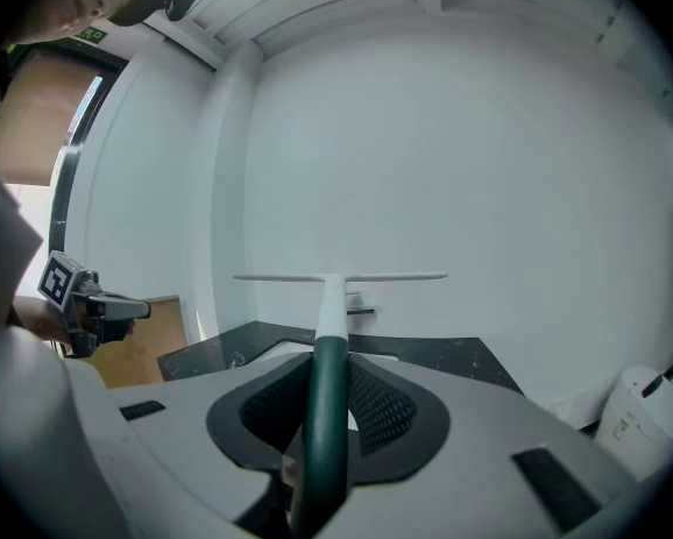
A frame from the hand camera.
- depth at the surface at 462,260 (centimeters): 48.3
- the surface at 425,331 z-depth (centimeters): 54.4
- the surface at 252,380 depth estimate (centimeters): 6.8
- distance between the surface at 360,300 and the surface at 416,233 (centimeters): 29.7
- nearer to lens (the surface at 296,291 / the surface at 360,300): surface at 360,300
- the surface at 416,233 distance to camera (centimeters): 52.9
